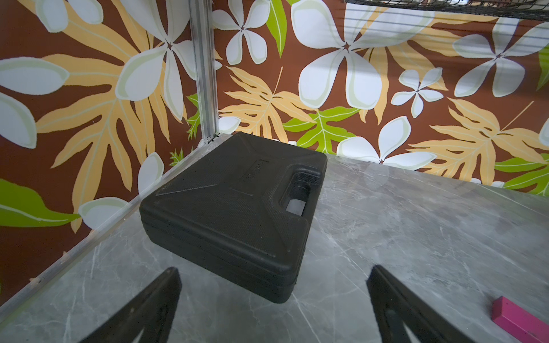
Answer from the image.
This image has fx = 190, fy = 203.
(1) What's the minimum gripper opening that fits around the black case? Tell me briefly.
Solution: 7.2 in, roughly.
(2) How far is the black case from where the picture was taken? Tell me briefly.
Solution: 8.1 in from the camera.
